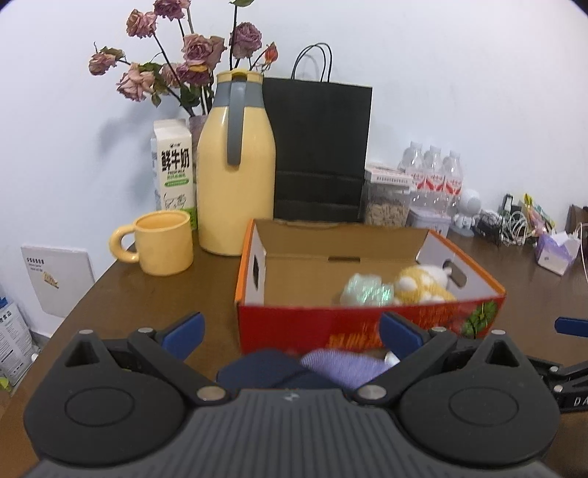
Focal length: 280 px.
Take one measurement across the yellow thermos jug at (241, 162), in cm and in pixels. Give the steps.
Physical size ≈ 13.1 cm
Endpoints: (196, 162), (275, 162)
Apparent size = 275 - 196 = 79 px
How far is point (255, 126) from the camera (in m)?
0.41
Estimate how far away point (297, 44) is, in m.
0.53
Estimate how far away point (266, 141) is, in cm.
42.4
